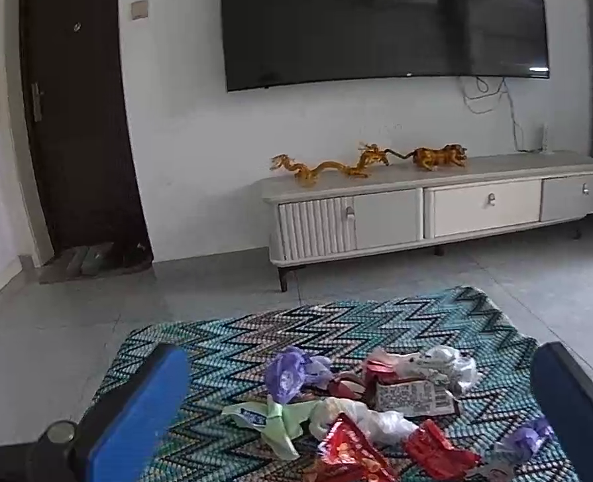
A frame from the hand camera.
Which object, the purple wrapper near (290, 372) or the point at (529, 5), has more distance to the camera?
point at (529, 5)
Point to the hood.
not found
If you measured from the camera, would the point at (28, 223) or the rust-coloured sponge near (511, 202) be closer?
not found
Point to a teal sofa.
not in frame
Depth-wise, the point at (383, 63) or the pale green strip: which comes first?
pale green strip
